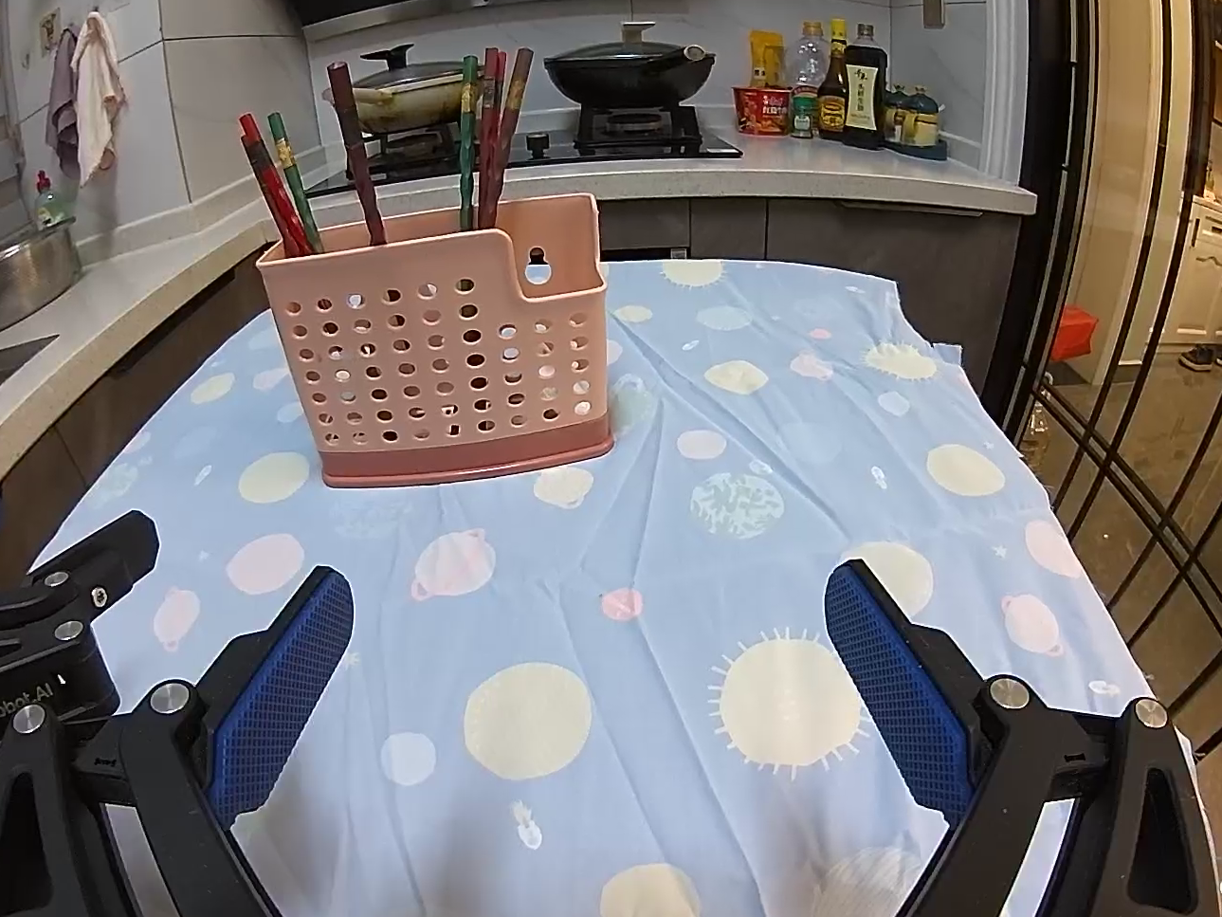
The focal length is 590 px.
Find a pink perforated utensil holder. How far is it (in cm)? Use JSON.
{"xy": [446, 365], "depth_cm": 30.7}
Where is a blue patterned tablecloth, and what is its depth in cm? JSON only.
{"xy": [683, 531], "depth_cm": 29.6}
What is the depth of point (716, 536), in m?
0.291
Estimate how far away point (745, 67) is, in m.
1.185
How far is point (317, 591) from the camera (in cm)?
9.8
